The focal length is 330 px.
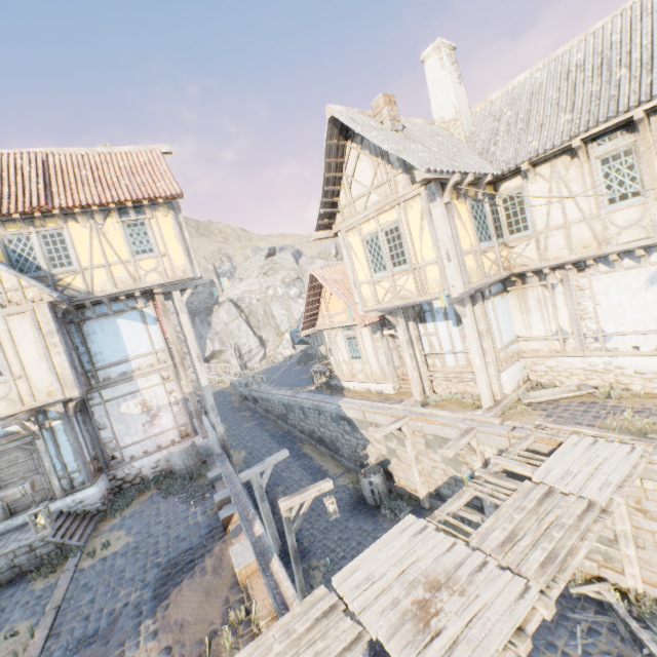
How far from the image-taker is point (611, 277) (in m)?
9.12

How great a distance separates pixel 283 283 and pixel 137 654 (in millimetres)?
44779

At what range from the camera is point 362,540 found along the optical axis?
434 inches

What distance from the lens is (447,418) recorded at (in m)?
10.5

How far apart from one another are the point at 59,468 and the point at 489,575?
40.3 feet

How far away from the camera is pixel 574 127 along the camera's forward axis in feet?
27.0

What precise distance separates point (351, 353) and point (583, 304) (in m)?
9.34

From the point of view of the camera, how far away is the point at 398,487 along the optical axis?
42.1ft

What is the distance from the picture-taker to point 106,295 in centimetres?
1132

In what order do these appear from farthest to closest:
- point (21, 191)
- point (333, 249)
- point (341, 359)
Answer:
point (333, 249) > point (341, 359) > point (21, 191)

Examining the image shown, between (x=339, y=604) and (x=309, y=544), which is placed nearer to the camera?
(x=339, y=604)

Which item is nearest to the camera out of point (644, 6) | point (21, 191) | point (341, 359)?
point (644, 6)

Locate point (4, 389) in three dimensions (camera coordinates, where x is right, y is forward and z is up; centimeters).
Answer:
(-967, 981, -182)

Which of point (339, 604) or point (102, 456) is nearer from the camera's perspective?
point (339, 604)

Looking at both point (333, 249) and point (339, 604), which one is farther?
point (333, 249)

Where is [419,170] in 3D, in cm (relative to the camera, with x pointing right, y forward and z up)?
(217, 784, 376)

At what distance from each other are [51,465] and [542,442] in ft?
46.4

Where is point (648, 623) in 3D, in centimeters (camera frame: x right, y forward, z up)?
(651, 668, -600)

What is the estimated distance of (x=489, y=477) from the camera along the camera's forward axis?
23.2 ft

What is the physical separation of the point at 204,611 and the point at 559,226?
483 inches

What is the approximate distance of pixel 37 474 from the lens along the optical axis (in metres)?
10.2

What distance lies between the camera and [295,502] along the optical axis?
858 centimetres

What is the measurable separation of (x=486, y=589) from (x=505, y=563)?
23.9 inches
